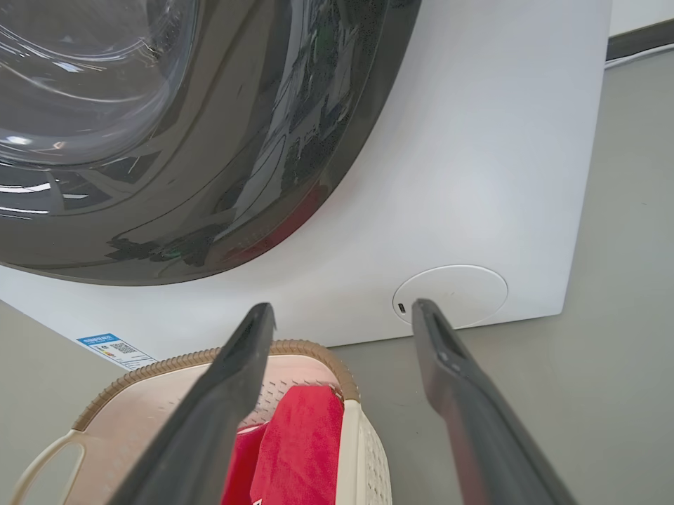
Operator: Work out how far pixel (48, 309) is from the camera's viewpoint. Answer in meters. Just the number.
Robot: 0.367
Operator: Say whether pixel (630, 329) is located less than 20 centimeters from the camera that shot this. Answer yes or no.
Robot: No.
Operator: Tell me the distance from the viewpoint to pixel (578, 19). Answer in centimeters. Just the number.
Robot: 17.3
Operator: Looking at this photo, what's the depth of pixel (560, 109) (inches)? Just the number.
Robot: 8.1
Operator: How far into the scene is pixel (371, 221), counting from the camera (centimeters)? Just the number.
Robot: 27.6
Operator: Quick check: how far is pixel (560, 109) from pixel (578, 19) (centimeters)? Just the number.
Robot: 4.7
